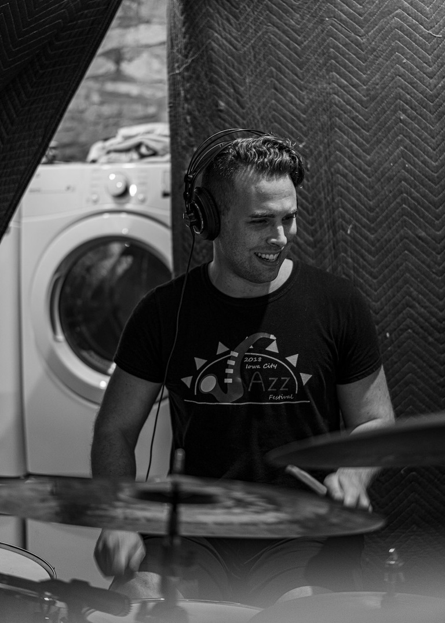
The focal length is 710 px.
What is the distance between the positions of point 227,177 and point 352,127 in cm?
39

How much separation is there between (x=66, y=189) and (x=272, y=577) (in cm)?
140

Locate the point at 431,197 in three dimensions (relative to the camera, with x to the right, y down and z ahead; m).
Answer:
(0.44, -0.24, 1.49)

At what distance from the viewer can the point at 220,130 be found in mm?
1553

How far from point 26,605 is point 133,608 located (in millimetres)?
133

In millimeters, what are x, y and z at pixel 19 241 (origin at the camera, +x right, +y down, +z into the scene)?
(-613, -213, 2141)

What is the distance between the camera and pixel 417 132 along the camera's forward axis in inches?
58.6

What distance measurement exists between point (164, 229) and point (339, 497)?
47.2 inches

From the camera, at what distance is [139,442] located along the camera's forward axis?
6.66 feet

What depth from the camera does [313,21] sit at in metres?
1.52

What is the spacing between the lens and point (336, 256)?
1527 millimetres

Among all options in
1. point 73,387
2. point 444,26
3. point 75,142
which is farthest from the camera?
point 75,142

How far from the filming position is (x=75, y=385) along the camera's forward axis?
2074 mm

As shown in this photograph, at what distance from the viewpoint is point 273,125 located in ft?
5.05

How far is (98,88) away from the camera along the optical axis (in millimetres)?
2889

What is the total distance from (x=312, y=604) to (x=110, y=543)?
35cm

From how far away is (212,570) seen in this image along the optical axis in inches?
43.9

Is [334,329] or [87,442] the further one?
[87,442]

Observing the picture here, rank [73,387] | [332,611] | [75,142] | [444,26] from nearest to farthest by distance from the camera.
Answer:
1. [332,611]
2. [444,26]
3. [73,387]
4. [75,142]

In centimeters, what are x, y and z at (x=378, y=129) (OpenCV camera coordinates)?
(33, -39, 150)

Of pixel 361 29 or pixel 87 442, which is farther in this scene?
pixel 87 442

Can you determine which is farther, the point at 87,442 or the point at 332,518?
the point at 87,442

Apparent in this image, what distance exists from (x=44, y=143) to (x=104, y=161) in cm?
86
